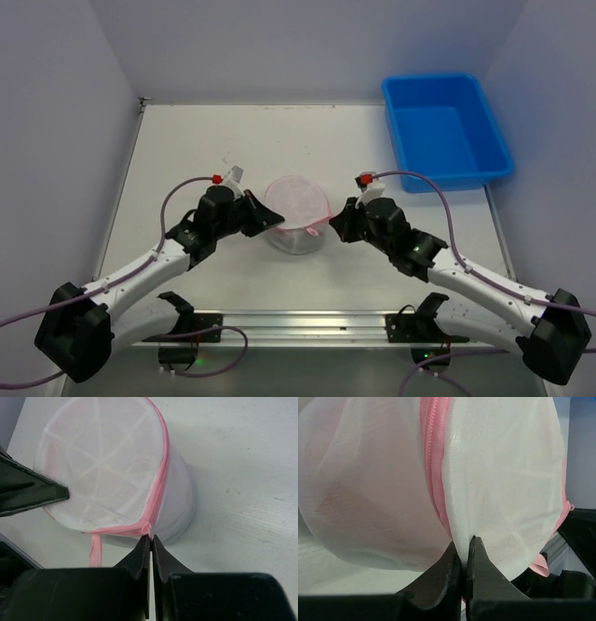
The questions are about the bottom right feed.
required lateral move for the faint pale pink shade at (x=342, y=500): left
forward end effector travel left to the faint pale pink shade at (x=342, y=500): 0.011 m
